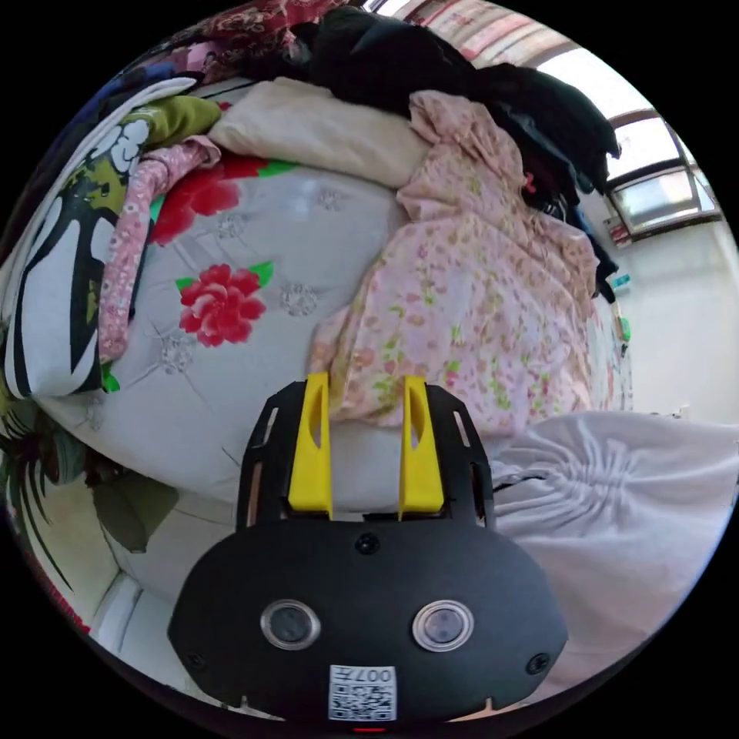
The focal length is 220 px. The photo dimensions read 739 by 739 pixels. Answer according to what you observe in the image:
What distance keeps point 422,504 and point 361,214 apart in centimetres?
28.3

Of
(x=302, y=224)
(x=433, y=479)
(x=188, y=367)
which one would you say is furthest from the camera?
(x=302, y=224)

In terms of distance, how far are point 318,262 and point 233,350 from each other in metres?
0.117

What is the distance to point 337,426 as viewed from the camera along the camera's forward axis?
0.192m

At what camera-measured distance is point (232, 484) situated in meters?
0.151

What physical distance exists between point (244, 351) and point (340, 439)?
0.115m

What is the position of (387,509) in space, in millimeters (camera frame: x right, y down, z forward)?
(18, 145, 212)

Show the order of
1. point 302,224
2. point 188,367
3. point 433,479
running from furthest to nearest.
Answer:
point 302,224 → point 188,367 → point 433,479

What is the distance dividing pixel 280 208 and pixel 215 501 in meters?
0.308

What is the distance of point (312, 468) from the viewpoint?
7.1cm

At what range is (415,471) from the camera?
7.1 cm

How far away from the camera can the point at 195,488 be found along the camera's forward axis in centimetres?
14.4

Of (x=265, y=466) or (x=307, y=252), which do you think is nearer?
(x=265, y=466)

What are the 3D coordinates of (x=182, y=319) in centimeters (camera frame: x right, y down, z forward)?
(-16.7, -5.1, 14.4)

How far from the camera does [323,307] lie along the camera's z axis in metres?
0.195

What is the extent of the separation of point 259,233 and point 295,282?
71mm

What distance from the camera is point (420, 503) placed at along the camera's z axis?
0.202ft

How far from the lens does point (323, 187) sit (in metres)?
0.201

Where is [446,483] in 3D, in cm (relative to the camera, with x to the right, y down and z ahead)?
(2.6, 3.7, 6.7)

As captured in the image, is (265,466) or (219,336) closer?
(265,466)

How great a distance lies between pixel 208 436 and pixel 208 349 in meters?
0.074

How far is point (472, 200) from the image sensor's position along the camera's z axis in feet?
0.833

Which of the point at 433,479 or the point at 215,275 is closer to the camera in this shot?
the point at 433,479
